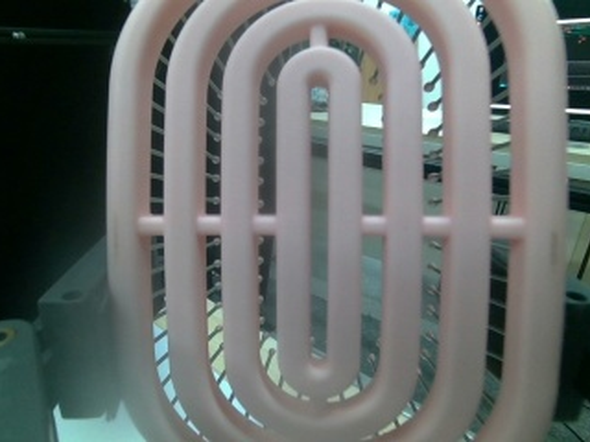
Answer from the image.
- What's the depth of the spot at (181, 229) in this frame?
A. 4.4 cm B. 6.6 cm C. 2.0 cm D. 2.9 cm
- B
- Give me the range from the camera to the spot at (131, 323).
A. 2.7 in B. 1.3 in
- A
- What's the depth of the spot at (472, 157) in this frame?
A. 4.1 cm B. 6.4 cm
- B
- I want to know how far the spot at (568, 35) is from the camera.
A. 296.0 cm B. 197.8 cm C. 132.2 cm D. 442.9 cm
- C
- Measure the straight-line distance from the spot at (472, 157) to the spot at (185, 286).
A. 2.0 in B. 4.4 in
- A
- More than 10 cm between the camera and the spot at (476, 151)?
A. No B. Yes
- A
